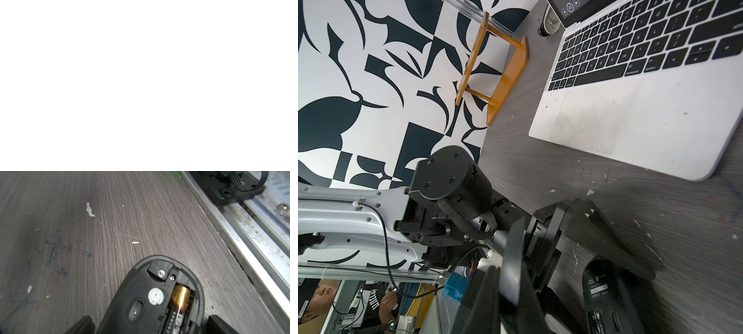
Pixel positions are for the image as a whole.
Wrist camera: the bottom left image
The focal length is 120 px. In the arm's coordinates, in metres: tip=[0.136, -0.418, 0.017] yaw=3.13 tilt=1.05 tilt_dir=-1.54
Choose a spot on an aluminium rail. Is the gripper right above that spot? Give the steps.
Aluminium rail: at (272, 254)
Where the gripper would land: (148, 322)
Offset right in the image ≈ 0.127 m
Offset up in the image ≈ 0.056 m
Image right, in the arm's axes = (cos(yaw), sin(yaw)) = (cos(3.13), sin(3.13)) = (-1.000, 0.012)
Image up, in the arm's axes = (-sin(yaw), cos(yaw)) = (-0.012, -1.000)
Move = offset right × image right + offset up × image up = 0.127 × (-1.000, 0.012) + 0.056 × (-0.012, -1.000) = (-0.128, -0.054) m
Goal = tip + move = (0.136, -0.418) + (-0.128, -0.054) = (0.008, -0.472) m
Length of the move = √((-0.128)² + (-0.054)²) = 0.139 m
Lined up (within 0.02 m)? 0.139 ≥ 0.02, so no
